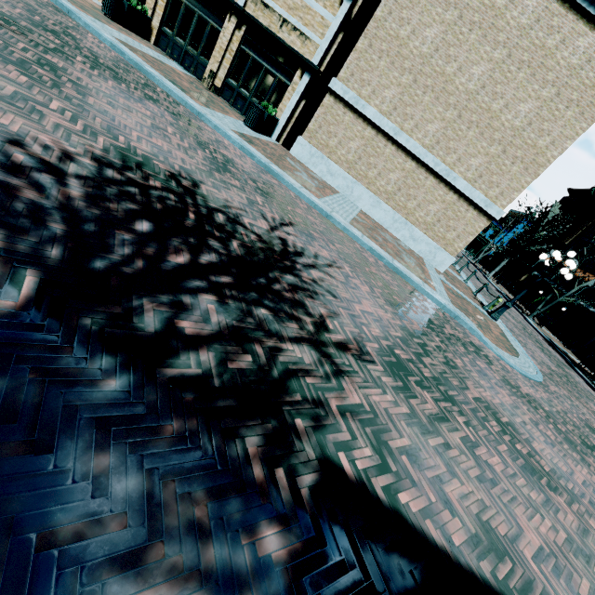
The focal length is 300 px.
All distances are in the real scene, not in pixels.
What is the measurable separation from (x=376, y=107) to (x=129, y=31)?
11454mm

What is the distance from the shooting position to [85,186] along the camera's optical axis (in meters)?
3.29

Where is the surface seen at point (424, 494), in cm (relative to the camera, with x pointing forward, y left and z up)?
(284, -121, -188)

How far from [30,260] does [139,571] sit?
2.18 meters

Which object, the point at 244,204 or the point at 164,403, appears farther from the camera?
the point at 244,204

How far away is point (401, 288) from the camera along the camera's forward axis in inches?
318

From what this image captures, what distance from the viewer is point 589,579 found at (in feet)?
11.1

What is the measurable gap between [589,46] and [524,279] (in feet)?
114

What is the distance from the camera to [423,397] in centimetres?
425

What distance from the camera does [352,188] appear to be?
14.1 meters

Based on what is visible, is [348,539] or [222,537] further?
[348,539]

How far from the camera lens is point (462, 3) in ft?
35.8

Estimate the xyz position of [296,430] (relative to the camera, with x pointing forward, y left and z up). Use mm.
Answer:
(2510, 12, -1125)

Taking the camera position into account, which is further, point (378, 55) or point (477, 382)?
point (378, 55)

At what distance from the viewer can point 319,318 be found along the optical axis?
418 cm

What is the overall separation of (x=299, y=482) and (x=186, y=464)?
85 cm

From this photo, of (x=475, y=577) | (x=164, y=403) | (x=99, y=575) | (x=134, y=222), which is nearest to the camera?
(x=99, y=575)

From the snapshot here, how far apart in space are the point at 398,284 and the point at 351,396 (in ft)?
18.2

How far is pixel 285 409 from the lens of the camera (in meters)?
2.62

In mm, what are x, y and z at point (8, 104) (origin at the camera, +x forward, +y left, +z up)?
(3607, 3500, 2339)

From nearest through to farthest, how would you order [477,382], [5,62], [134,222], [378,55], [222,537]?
1. [222,537]
2. [134,222]
3. [5,62]
4. [477,382]
5. [378,55]

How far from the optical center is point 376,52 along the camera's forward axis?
1211 cm

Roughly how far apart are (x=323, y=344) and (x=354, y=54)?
13.8m
